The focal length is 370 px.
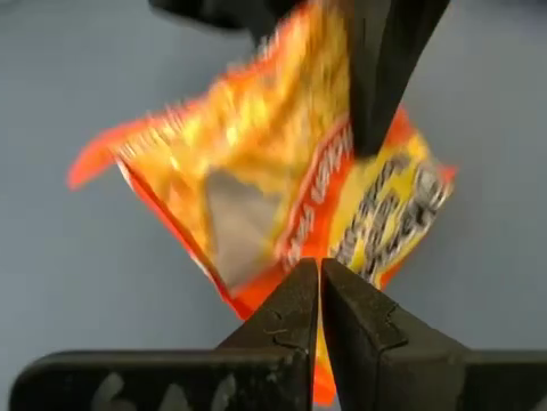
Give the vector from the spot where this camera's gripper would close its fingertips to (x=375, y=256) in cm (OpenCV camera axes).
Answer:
(2.5, -0.1, 2.9)

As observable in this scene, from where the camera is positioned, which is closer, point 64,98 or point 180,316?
point 180,316

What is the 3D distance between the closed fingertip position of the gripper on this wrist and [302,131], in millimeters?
45

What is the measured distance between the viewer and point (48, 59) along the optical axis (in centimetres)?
23.4

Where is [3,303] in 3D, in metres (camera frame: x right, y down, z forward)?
(-0.128, 0.046, 0.178)

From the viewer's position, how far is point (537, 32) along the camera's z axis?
0.226m

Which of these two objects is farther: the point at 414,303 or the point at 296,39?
the point at 414,303

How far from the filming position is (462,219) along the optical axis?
0.183 m

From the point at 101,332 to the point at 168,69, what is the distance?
0.153m

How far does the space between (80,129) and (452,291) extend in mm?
216

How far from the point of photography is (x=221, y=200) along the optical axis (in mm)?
109

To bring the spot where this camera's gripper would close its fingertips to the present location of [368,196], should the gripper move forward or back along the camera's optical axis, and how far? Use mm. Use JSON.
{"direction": "forward", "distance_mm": 28}

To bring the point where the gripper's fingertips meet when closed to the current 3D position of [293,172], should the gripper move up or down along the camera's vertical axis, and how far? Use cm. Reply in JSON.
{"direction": "up", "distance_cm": 3.0}

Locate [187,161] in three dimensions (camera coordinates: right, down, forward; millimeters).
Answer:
(-24, -12, 106)

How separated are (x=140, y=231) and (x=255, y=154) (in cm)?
10.4

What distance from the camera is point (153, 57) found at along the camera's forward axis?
0.231 m

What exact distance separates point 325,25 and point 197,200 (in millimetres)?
72

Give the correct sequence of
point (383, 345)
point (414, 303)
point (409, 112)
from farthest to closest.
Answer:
point (409, 112)
point (414, 303)
point (383, 345)

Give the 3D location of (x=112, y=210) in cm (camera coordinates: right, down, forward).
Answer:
(-8.3, 0.3, 19.3)

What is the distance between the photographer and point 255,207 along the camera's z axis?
0.113m

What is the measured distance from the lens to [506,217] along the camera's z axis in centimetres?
18.2

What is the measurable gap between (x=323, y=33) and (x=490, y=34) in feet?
0.542

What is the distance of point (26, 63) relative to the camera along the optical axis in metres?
0.234

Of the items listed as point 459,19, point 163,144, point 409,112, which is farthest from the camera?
point 459,19

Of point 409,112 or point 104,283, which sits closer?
point 104,283

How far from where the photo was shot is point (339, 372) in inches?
3.20

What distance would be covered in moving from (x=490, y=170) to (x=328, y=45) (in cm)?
12.3
